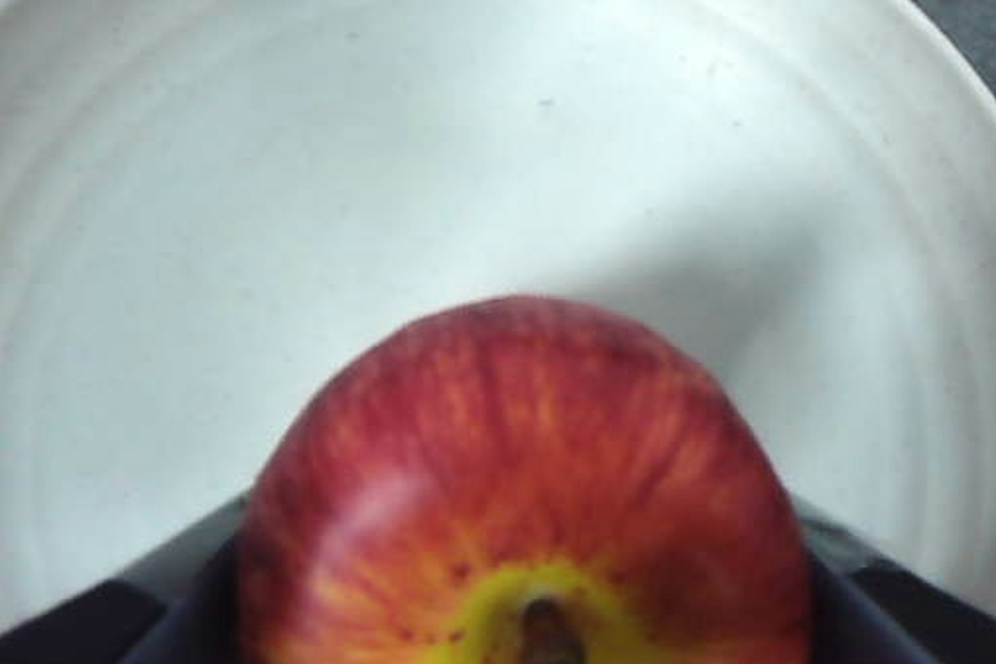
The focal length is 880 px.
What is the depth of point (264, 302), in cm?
16.5
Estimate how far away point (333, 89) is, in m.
0.171
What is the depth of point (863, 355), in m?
0.156
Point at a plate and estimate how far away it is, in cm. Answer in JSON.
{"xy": [264, 156], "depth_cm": 16.9}
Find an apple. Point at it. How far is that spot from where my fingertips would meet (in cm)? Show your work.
Where the fingertips would meet: pixel (517, 499), depth ~ 13.4 cm
Apple: pixel (524, 546), depth ~ 8.9 cm
Ahead = object depth - fingertip depth = 8.9 - 13.4 = -4.5 cm
Right of the fingertips ~ 0.1 cm
Down from the fingertips ~ -0.4 cm
Distance = sqrt(ahead**2 + right**2 + down**2) = sqrt((-4.5)**2 + 0.1**2 + (-0.4)**2) = 4.5 cm
